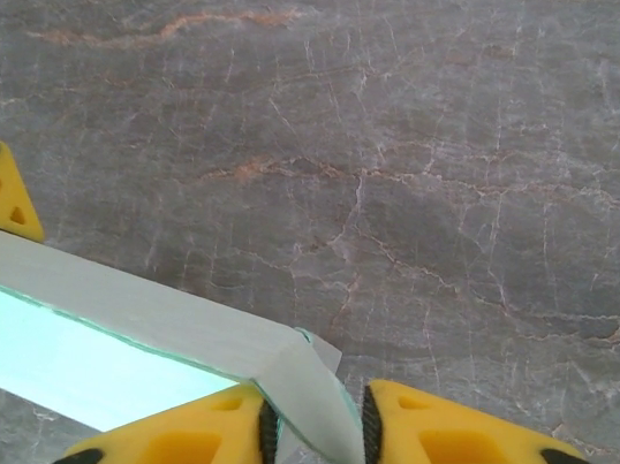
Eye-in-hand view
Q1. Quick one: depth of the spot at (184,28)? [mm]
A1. 280 millimeters

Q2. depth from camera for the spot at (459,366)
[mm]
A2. 205 millimeters

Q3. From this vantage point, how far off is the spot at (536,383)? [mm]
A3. 198 millimeters

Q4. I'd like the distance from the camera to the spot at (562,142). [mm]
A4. 227 millimeters

